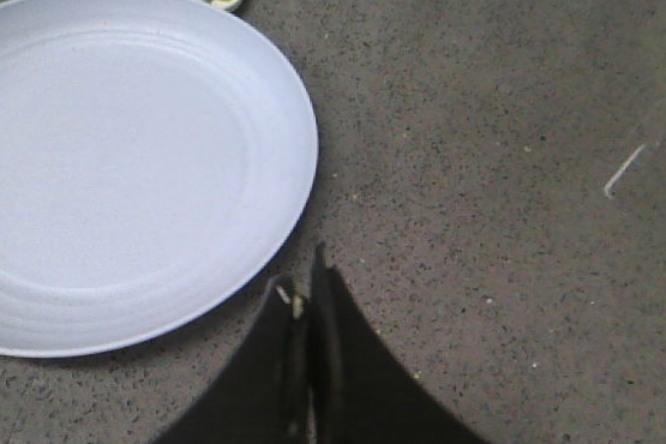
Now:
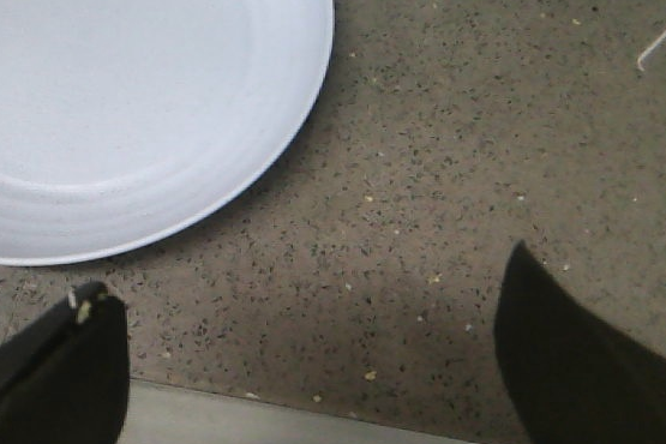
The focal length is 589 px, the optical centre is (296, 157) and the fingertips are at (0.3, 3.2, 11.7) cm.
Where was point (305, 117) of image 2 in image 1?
[294, 225]
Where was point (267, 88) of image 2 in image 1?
[260, 202]
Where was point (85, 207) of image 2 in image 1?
[95, 308]
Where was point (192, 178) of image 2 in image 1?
[193, 281]
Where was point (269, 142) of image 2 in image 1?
[262, 248]
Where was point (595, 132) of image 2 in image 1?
[552, 242]
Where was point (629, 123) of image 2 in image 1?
[581, 234]
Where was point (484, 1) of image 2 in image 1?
[447, 132]
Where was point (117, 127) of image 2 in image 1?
[127, 237]
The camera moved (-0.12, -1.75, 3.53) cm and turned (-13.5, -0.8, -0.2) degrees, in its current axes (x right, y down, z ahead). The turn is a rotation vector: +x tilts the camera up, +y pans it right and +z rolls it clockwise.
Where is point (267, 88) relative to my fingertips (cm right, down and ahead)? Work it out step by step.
In image 1: (260, 202)
Lens distortion: small
With the camera's turn undone = (260, 202) rotated by (13.5, 0.8, 0.2) degrees = (268, 62)
Parallax in y = 62 - 88 = -26 px
Pixels from centre = 62 - 157 = -95 px
Depth = (focal length * move down - pixels from centre * move ahead) / parallax = (589 * (-1.75) - (-95) * 3.53) / (-26) = (-1030.75 - (-335.35)) / (-26) = -695.4 / (-26) = 26.7 cm
Right of the camera = (x - centre x) * depth / focal length = (267 - 296) * 26.7 / 589 = -1.3 cm
Down from the camera = (y - centre y) * depth / focal length = (88 - 157) * 26.7 / 589 = -3.1 cm
Offset = (right, down, depth) - fingertips = (-1.3, -3.1, 26.7) - (0.3, 3.2, 11.7) = (-1.6, -6.3, 15.0) cm
Between the fingers? no
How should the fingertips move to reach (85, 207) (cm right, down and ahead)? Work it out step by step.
In image 1: (95, 308)
Lens distortion: small
With the camera's turn undone = (95, 308) rotated by (13.5, 0.8, 0.2) degrees = (110, 165)
Parallax in y = 165 - 207 = -42 px
Pixels from centre = 165 - 157 = 8 px
Depth = (focal length * move down - pixels from centre * move ahead) / parallax = (589 * (-1.75) - 8 * 3.53) / (-42) = (-1030.75 - 28.24) / (-42) = -1058.99 / (-42) = 25.2 cm
Right of the camera = (x - centre x) * depth / focal length = (85 - 296) * 25.2 / 589 = -9.0 cm
Down from the camera = (y - centre y) * depth / focal length = (207 - 157) * 25.2 / 589 = 2.1 cm
Offset = (right, down, depth) - fingertips = (-9.0, 2.1, 25.2) - (0.3, 3.2, 11.7) = (-9.3, -1.1, 13.5) cm
Between the fingers? no
